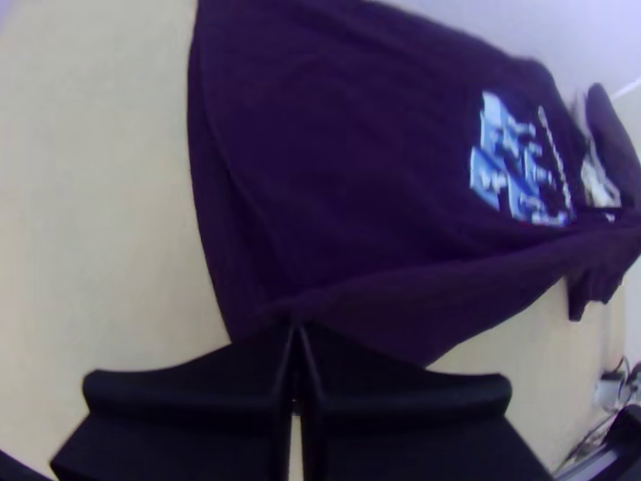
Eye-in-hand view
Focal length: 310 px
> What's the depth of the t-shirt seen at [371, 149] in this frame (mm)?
252
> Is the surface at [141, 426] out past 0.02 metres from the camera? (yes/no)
Yes.
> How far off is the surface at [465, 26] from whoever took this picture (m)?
0.407
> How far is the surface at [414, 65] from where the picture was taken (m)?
0.298
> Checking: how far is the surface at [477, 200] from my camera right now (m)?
0.286
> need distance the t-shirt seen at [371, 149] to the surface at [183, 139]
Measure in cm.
14.9
